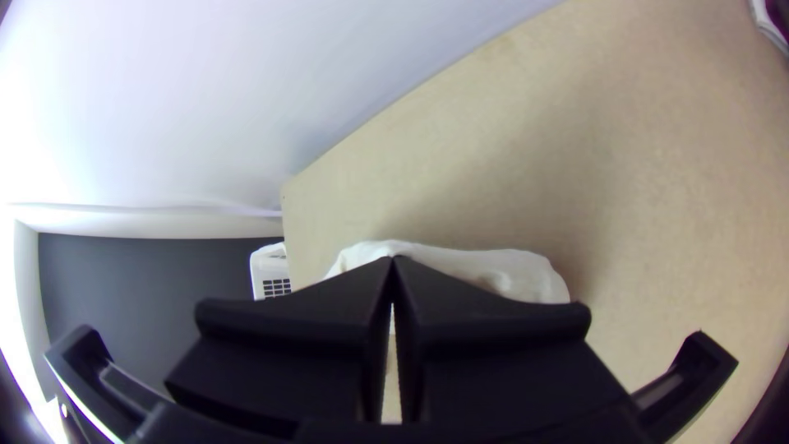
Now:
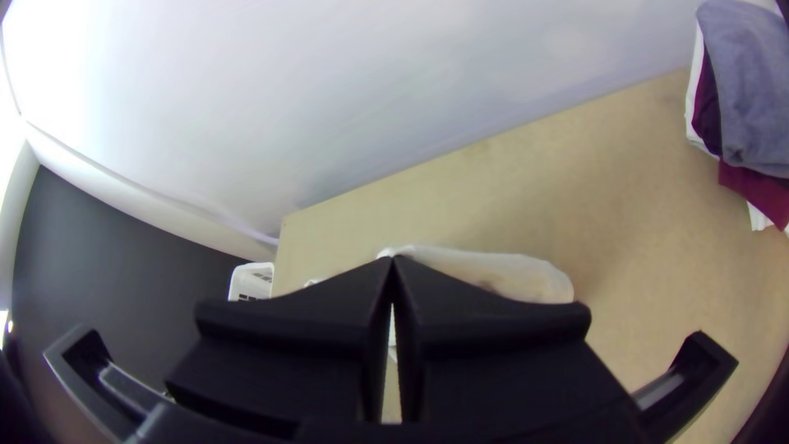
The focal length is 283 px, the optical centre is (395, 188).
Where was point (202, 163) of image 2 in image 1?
[172, 163]
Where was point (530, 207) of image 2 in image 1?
[596, 118]
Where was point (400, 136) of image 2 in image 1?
[387, 56]
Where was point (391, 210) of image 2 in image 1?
[399, 154]
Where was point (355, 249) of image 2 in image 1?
[366, 212]
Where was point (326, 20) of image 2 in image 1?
out of view
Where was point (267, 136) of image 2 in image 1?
[223, 107]
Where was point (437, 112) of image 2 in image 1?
[428, 11]
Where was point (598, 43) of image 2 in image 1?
out of view
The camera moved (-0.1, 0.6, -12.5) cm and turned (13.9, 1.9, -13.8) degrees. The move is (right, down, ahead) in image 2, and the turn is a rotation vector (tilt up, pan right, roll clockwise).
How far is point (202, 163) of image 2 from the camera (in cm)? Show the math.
In image 1: (172, 163)
Lens distortion: too large to triangulate
Estimated depth ≈ 60.8 cm
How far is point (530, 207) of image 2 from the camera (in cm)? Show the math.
In image 1: (596, 118)
Lens distortion: too large to triangulate
Estimated depth ≈ 32.7 cm
